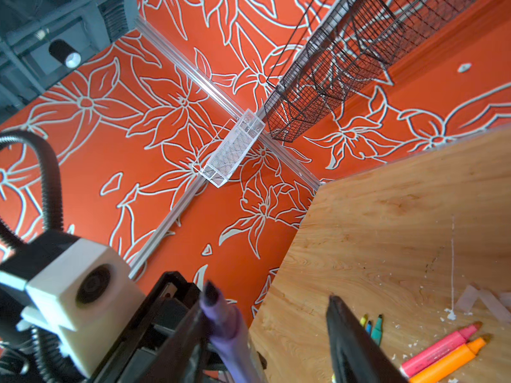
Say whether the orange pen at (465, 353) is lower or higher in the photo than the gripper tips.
Lower

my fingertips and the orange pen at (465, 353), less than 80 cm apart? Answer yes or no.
Yes

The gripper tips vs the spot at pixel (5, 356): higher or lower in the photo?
Higher

